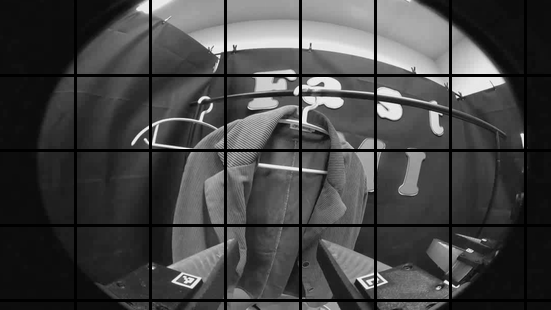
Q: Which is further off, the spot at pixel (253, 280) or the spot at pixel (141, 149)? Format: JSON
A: {"result": "spot at pixel (141, 149)"}
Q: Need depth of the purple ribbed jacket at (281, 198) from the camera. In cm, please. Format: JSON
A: {"result_cm": 31.4}
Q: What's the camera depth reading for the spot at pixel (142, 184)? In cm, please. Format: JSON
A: {"result_cm": 54.2}
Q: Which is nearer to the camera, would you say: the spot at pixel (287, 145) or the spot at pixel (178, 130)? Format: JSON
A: {"result": "spot at pixel (287, 145)"}
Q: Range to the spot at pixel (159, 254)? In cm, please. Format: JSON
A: {"result_cm": 53.9}
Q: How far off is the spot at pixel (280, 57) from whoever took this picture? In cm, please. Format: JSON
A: {"result_cm": 90.3}
